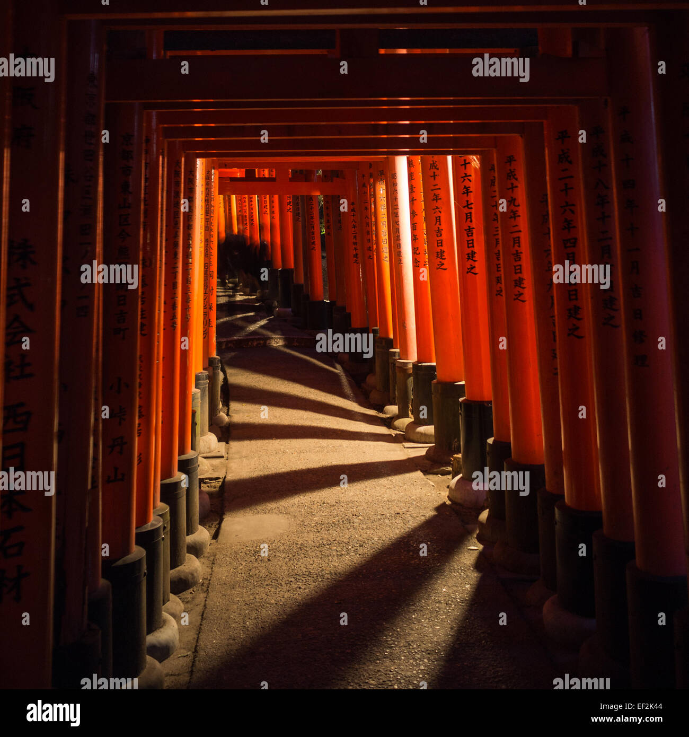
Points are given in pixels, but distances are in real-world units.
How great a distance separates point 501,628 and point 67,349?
263cm

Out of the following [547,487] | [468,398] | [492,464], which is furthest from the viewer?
[468,398]

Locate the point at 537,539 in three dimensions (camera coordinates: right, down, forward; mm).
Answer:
(1222, 1084, 4078)

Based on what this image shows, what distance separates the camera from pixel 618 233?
8.50 feet

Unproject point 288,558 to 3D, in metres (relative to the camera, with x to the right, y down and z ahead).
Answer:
(-0.38, 1.29, 4.39)

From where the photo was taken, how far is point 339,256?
47.2ft

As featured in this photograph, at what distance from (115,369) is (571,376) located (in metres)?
2.20

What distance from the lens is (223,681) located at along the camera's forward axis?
3.02 metres

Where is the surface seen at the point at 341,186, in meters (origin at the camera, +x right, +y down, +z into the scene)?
(-0.06, -3.66, 12.97)

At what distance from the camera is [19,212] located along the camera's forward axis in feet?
6.49

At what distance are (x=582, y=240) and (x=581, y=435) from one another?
0.96 metres

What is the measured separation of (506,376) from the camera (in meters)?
4.56

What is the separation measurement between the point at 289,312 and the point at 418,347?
1039cm

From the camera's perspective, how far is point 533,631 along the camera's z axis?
3436 millimetres

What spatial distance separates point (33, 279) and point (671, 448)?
236 cm

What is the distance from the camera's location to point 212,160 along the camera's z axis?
8.29m

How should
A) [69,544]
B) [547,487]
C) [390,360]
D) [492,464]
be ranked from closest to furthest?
[69,544] → [547,487] → [492,464] → [390,360]

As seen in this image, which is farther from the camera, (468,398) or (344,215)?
(344,215)

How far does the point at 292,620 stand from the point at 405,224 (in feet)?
18.3

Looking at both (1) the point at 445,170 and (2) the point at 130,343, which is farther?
(1) the point at 445,170

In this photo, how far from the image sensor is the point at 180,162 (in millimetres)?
4270

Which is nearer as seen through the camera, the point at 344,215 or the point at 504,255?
the point at 504,255

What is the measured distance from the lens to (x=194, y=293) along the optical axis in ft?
19.0
